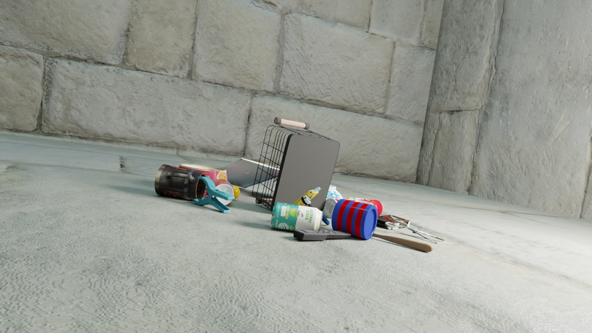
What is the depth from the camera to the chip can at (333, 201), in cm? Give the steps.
Opposite edges: (323, 208), (382, 204)
True size across the view: about 16.8 cm
Size in pixels = sqrt((382 - 323)^2 + (208 - 204)^2) = 59 px
Focal length: about 420 px
Depth = focal length * true size / size in pixels = 420 * 16.8 / 59 = 119.6 cm
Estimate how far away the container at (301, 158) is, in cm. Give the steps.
Opposite edges: (292, 120), (271, 210)
True size across the view: about 24.4 cm
Size in pixels = sqrt((292 - 271)^2 + (210 - 120)^2) = 92 px
Depth = focal length * true size / size in pixels = 420 * 24.4 / 92 = 111.4 cm
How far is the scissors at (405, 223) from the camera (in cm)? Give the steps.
Opposite edges: (378, 219), (444, 239)
True size across the view: about 17.0 cm
Size in pixels = sqrt((444 - 378)^2 + (239 - 219)^2) = 69 px
Depth = focal length * true size / size in pixels = 420 * 17.0 / 69 = 103.5 cm
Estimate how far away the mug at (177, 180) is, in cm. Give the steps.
Opposite edges: (155, 178), (206, 188)
True size across the view: about 13.2 cm
Size in pixels = sqrt((206 - 155)^2 + (188 - 178)^2) = 52 px
Depth = focal length * true size / size in pixels = 420 * 13.2 / 52 = 106.6 cm
